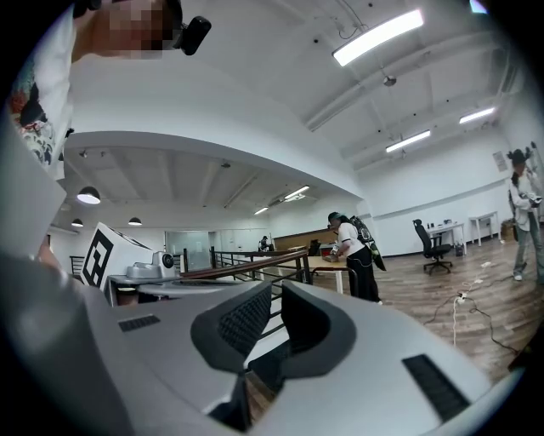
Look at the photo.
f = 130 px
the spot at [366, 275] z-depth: 136.5 cm.
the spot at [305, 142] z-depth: 214.7 cm.
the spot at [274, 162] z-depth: 153.7 cm.
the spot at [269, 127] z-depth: 162.4 cm.
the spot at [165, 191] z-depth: 453.5 cm.
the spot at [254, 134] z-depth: 140.9 cm.
